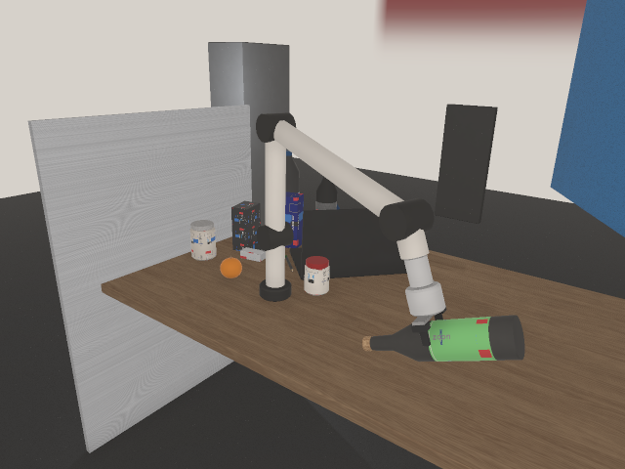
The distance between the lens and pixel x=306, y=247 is 4.6 ft.
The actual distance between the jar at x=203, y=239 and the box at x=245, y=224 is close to 0.5 ft.
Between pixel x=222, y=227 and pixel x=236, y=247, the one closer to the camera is pixel x=236, y=247.
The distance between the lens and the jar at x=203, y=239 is 5.0 ft.
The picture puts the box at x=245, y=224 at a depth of 5.3 ft.
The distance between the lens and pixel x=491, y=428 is 2.8 ft.
